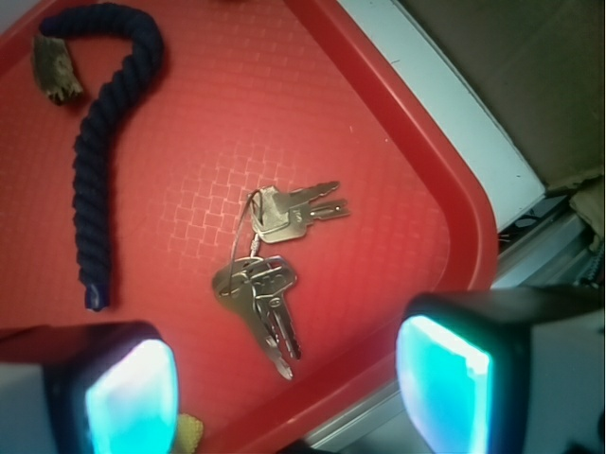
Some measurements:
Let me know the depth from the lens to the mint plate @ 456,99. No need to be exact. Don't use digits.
Mint plate not visible.
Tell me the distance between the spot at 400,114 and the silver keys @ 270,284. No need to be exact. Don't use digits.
Eleven centimetres.
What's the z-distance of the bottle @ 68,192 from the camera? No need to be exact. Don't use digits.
No bottle in this image.
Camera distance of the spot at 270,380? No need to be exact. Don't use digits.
Sixteen centimetres.
